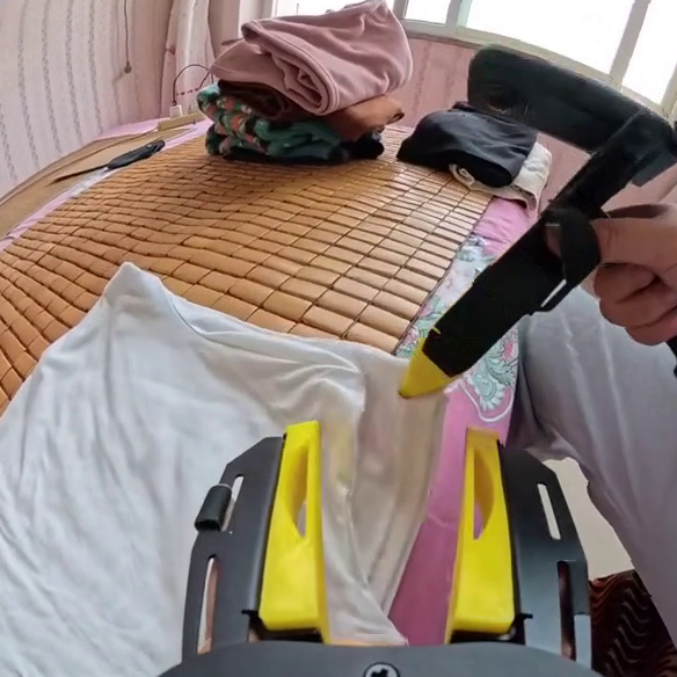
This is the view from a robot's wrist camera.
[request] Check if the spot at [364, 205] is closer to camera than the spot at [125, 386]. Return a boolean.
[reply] False
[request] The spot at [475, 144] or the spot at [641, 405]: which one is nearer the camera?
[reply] The spot at [641, 405].
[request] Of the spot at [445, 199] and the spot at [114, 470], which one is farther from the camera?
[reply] The spot at [445, 199].
